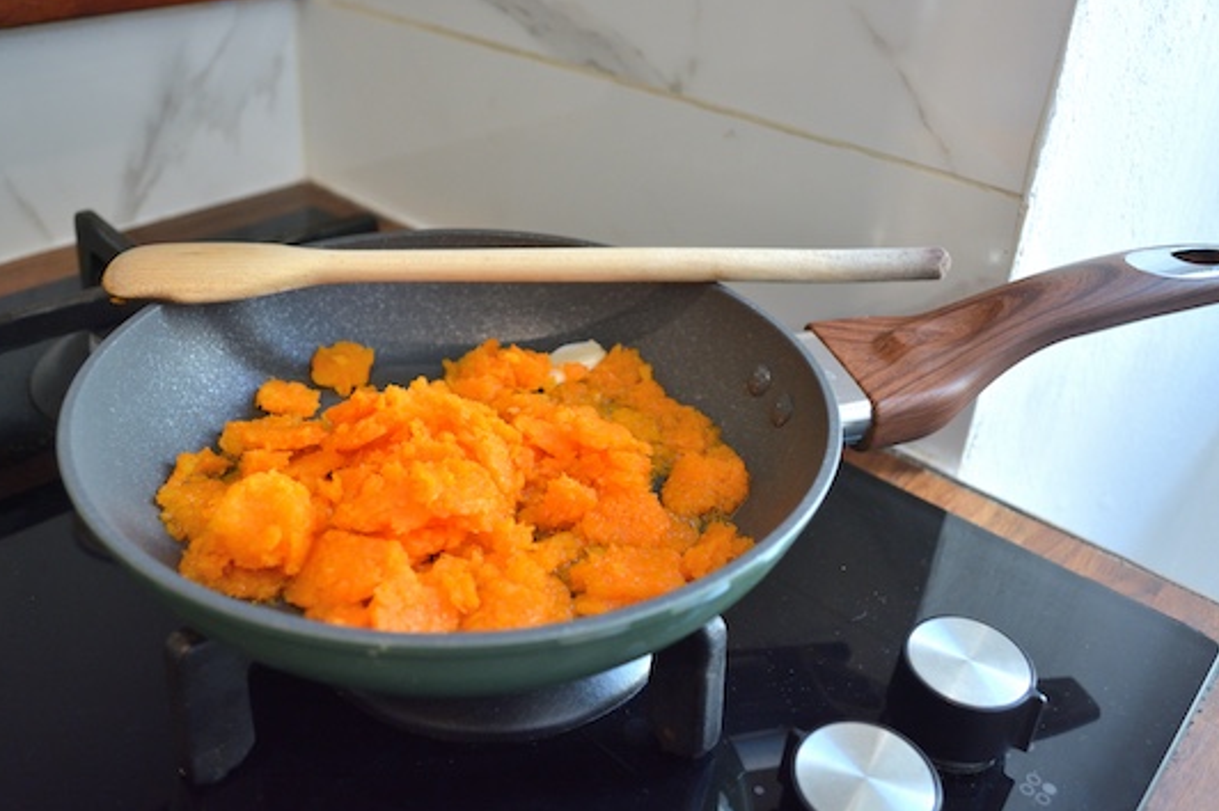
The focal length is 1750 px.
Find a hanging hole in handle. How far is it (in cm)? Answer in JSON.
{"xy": [1190, 262], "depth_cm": 54.5}
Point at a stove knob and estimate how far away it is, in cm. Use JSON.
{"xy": [963, 695], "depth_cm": 50.0}
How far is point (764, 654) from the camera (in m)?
0.545
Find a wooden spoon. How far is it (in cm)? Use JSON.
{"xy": [486, 264], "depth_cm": 56.1}
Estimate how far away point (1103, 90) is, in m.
0.576
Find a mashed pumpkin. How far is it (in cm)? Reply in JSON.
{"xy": [459, 493], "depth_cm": 49.4}
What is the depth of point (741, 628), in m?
0.555
